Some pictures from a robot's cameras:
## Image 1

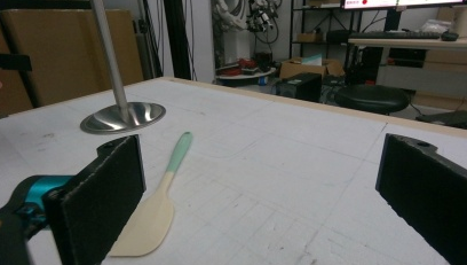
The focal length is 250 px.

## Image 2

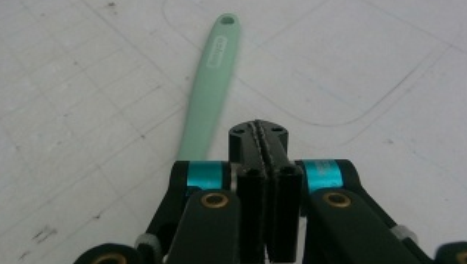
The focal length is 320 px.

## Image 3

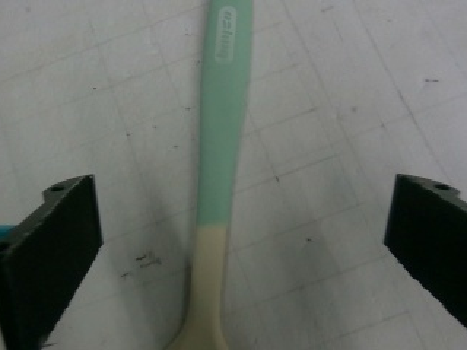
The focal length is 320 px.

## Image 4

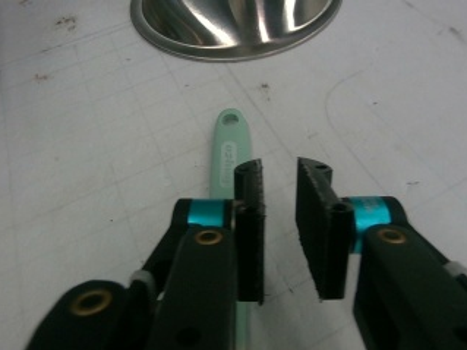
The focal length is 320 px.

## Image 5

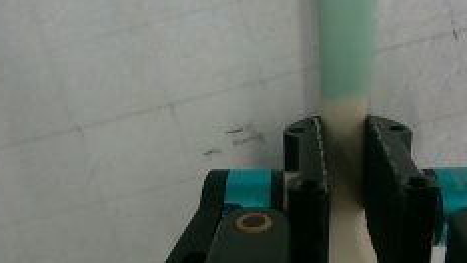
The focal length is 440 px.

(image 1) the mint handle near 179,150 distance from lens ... 32.9 centimeters.
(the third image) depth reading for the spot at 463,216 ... 7.0 centimeters.
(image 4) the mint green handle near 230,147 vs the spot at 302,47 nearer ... The mint green handle near 230,147.
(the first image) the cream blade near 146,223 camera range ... 21.5 centimeters.
